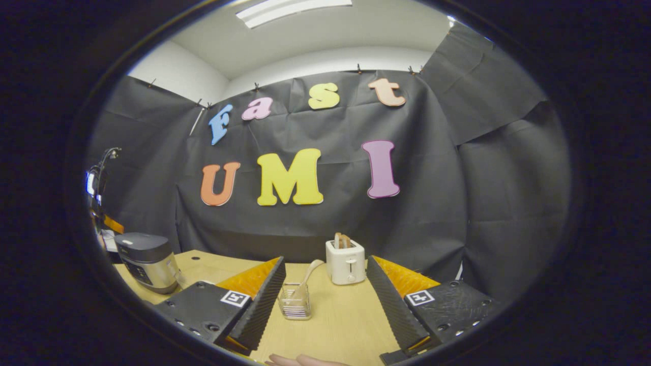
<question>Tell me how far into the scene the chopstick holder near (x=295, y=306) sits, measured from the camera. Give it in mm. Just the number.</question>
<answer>316</answer>
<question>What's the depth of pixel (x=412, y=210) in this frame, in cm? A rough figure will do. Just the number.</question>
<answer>70</answer>
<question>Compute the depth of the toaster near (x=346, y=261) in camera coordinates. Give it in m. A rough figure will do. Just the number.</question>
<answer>0.50</answer>
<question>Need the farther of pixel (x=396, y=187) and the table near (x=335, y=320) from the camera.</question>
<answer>pixel (x=396, y=187)</answer>
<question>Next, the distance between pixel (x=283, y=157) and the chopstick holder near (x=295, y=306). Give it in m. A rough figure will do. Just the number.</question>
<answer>0.76</answer>
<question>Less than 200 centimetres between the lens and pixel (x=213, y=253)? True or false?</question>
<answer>true</answer>
